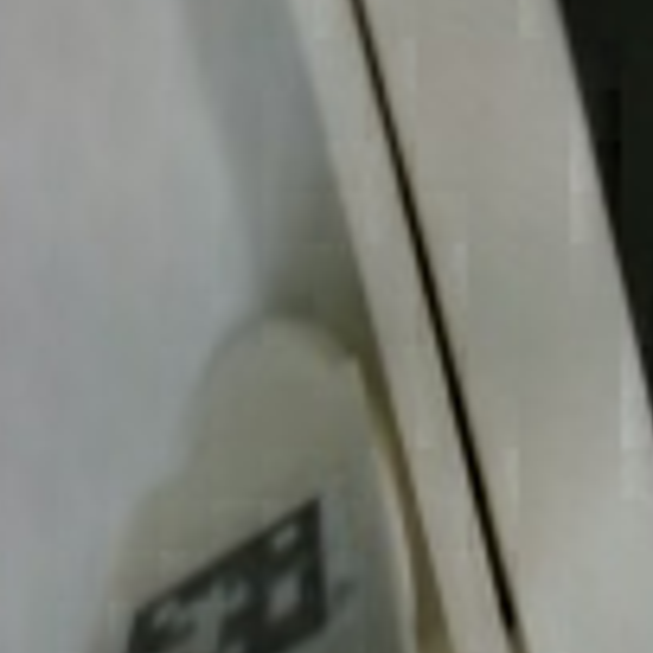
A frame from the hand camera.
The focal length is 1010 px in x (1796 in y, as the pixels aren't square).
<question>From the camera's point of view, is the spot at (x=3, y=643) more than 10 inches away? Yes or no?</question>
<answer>no</answer>
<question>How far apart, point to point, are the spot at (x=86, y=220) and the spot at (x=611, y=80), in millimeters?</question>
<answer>approximately 78 millimeters</answer>
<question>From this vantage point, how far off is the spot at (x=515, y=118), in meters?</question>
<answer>approximately 0.121 meters</answer>
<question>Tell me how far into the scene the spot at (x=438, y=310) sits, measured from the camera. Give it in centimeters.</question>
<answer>approximately 12.5 centimeters</answer>
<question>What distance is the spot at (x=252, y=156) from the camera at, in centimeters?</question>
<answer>approximately 14.7 centimeters</answer>
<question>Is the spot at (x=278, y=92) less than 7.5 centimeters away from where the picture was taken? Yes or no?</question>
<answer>no</answer>
